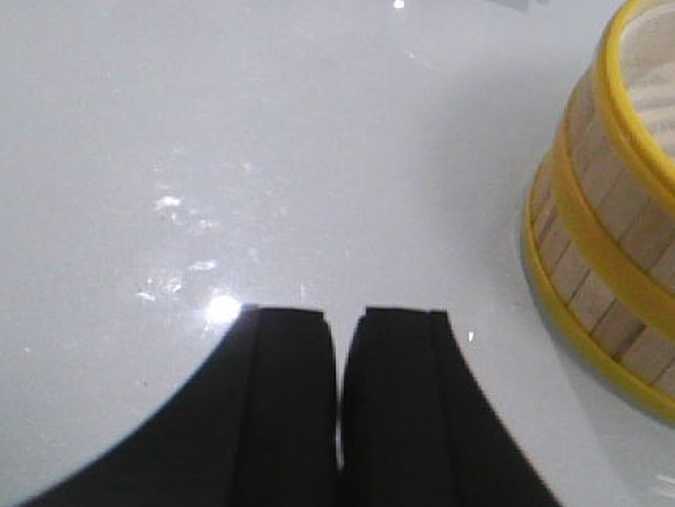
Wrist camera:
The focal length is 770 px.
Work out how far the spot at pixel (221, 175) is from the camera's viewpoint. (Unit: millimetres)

~448mm.

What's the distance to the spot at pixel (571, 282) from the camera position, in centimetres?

~39.0cm.

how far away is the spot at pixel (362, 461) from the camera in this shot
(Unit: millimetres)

~84mm.

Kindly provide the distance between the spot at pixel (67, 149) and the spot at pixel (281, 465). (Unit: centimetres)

~40.0cm.

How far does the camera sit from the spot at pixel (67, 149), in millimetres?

~445mm.

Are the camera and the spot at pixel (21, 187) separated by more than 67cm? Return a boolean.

False

